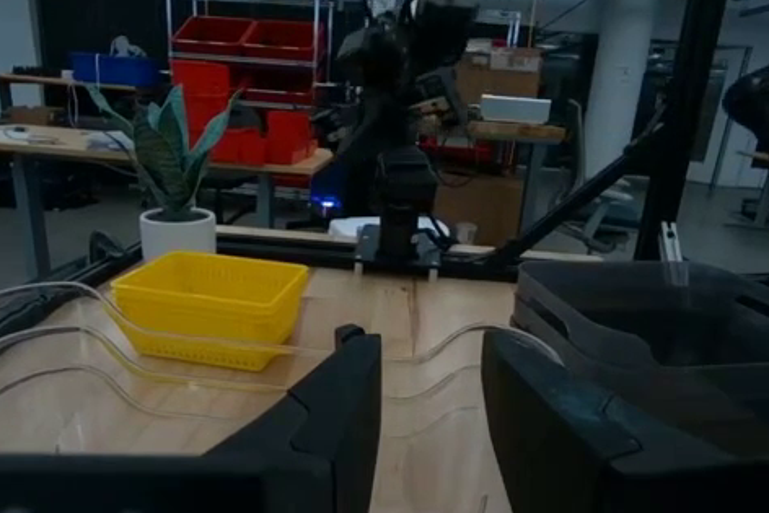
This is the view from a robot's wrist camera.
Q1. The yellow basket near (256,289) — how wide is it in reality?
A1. approximately 165 mm

